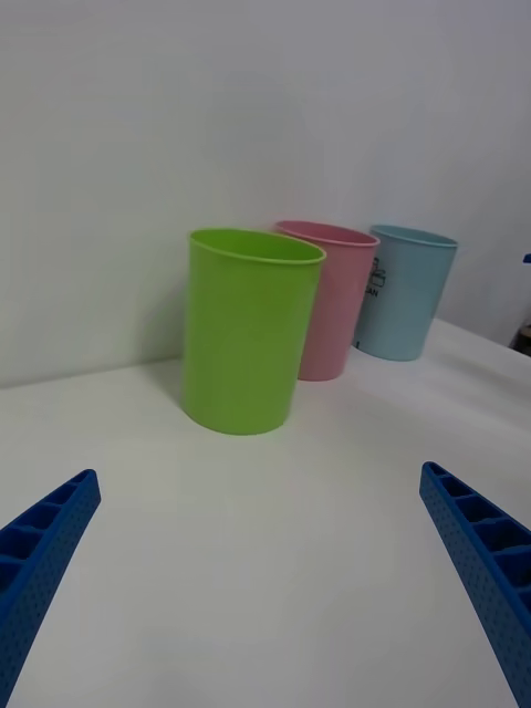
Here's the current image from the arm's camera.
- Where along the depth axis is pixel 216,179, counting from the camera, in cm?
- approximately 58.1 cm
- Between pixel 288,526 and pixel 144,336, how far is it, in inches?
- approximately 13.9 in
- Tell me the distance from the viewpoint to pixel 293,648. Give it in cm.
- approximately 29.9 cm
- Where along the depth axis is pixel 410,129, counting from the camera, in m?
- approximately 0.755 m
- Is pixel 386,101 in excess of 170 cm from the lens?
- no
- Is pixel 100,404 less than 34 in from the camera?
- yes
